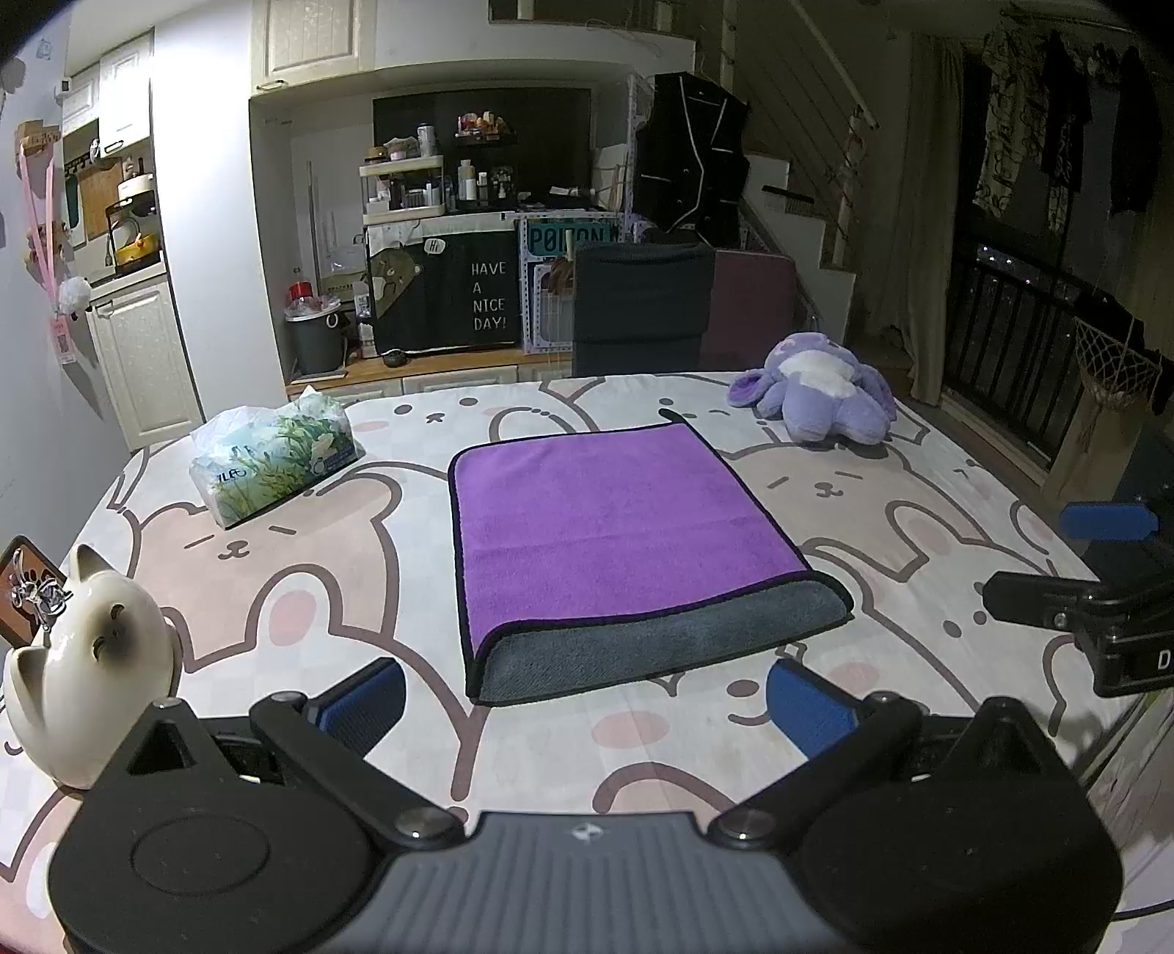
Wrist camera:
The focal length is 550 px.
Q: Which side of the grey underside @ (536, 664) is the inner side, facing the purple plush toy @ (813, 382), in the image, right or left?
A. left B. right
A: B. right
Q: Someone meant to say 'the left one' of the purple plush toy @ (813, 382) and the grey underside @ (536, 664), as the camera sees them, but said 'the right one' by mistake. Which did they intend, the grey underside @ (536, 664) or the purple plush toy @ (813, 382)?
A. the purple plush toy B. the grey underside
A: B. the grey underside
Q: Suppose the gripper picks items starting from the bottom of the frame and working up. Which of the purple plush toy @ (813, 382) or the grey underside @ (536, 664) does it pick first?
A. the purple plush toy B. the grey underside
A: B. the grey underside
